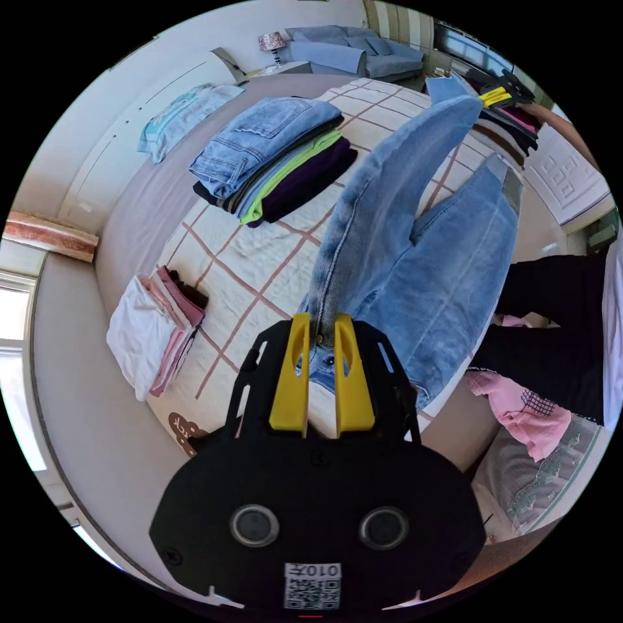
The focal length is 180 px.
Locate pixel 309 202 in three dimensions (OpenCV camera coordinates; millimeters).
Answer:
(-13, -334, 467)

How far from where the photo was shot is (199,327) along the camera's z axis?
1.681 feet

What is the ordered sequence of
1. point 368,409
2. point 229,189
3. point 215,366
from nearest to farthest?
point 368,409
point 229,189
point 215,366

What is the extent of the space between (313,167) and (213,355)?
625 millimetres

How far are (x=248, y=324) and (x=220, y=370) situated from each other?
170 mm

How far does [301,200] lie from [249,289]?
0.298 metres

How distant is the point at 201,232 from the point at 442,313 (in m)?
0.788

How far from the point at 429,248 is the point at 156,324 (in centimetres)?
74.8

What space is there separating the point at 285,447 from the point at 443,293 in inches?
18.83

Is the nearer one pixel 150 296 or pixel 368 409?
pixel 368 409

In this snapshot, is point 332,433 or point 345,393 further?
point 332,433

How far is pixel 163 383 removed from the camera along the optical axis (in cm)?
45.6

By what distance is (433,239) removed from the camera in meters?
0.385

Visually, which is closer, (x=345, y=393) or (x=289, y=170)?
(x=345, y=393)

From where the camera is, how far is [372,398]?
0.230 ft

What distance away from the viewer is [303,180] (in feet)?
1.391

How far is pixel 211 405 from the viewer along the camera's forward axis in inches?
19.31

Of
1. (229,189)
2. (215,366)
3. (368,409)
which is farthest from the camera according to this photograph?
(215,366)

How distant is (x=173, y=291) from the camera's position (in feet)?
1.512

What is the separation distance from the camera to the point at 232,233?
505 mm

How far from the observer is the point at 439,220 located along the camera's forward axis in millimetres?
384

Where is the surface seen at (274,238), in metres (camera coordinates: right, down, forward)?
(-0.111, -0.224, 0.477)

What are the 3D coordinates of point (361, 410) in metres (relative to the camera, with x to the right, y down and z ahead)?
(0.019, 0.037, 0.066)
